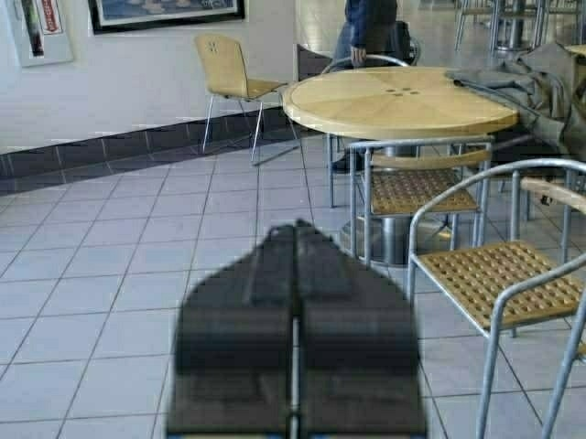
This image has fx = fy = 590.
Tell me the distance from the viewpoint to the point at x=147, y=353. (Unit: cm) 202.6cm.
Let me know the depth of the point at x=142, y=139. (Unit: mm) 3754mm.
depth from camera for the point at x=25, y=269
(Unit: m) 2.579m.
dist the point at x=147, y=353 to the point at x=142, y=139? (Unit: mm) 2032mm.
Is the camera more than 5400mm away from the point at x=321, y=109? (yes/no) No.
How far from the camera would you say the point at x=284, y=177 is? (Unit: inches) 132.3in.
